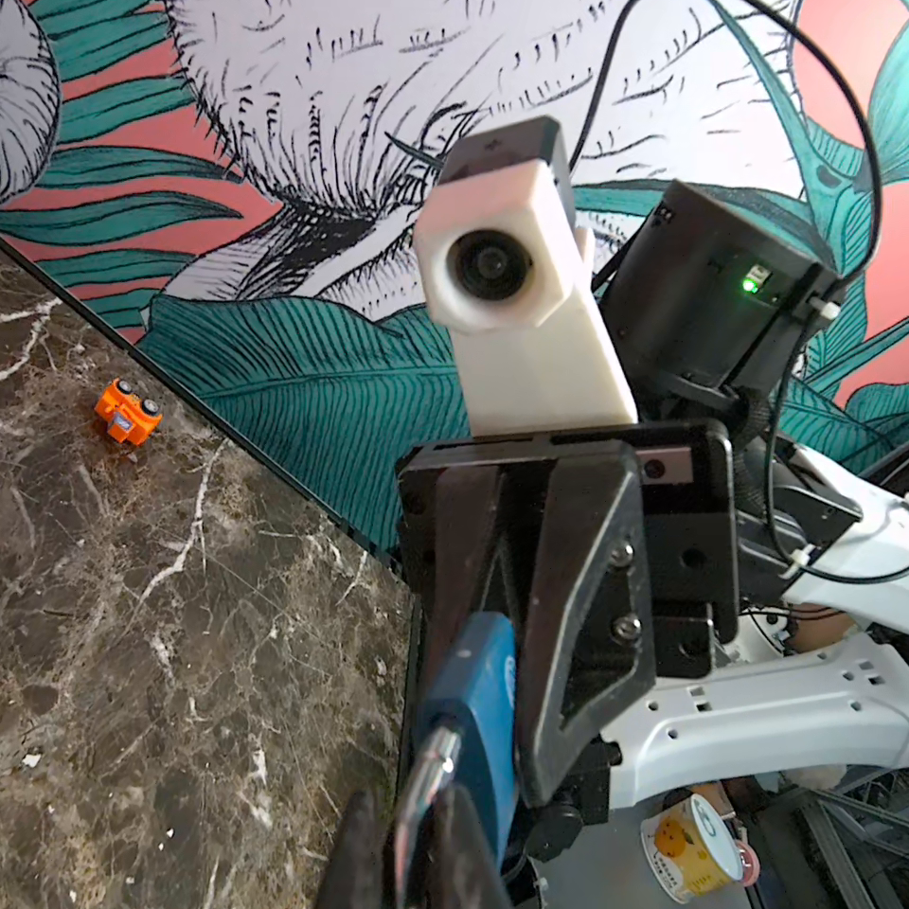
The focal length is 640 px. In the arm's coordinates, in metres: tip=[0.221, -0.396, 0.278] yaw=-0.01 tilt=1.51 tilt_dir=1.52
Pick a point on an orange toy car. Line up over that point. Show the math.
Orange toy car: at (131, 417)
Spot straight below the gripper: (400, 826)
Offset right in the picture ~ -0.071 m
Offset up in the picture ~ 0.372 m
Picture right, in the arm's axes = (cos(yaw), sin(yaw)) = (cos(-0.01), sin(-0.01)) = (1.000, -0.010)
Picture up, in the arm's axes = (-sin(yaw), cos(yaw)) = (0.010, 1.000)
Move = offset right * picture right + offset up * picture up = -0.071 * (1.000, -0.010) + 0.372 * (0.010, 1.000) = (-0.067, 0.373) m
New position = tip + move = (0.221, -0.396) + (-0.067, 0.373) = (0.154, -0.023) m
Distance to move = sqrt((-0.067)**2 + 0.373**2) = 0.379 m
Lined up already (within 0.02 m)? 0.379 >= 0.02, so no
